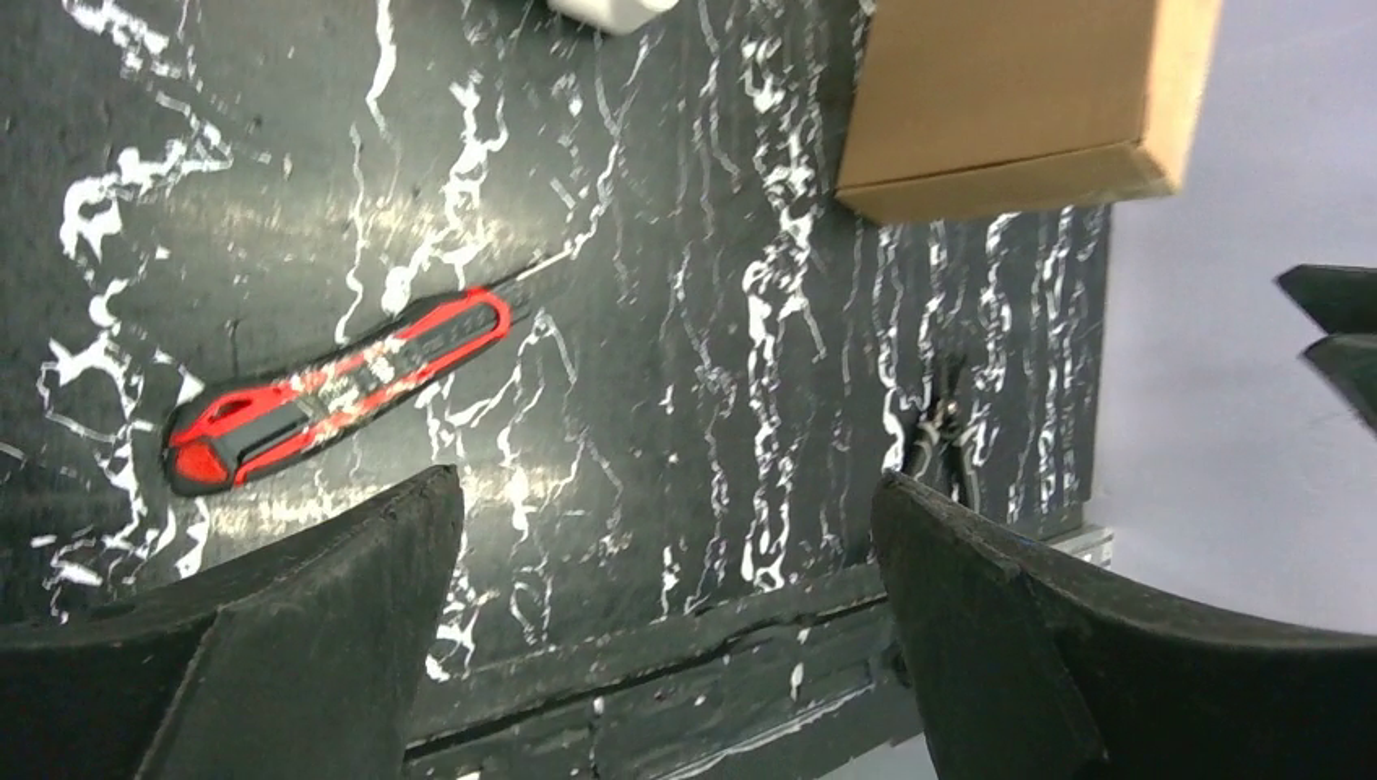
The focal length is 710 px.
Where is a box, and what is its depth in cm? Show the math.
Location: (1025, 112)
Edge pixels: (853, 111), (1197, 111)
Apparent size = 1197 - 853 = 344 px
Actual size ≈ 19.4 cm
Distance from the camera = focal length · actual size / apparent size = 710 · 19.4 / 344 = 40.0 cm
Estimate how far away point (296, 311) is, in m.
0.285
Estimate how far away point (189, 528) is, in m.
0.268
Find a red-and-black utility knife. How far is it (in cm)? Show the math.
Location: (260, 421)
Edge pixels: (162, 462), (530, 310)
Apparent size = √((530 - 162)² + (462 - 310)²) = 398 px
Actual size ≈ 16.2 cm
Distance from the camera = focal length · actual size / apparent size = 710 · 16.2 / 398 = 28.9 cm
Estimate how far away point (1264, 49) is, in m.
0.673
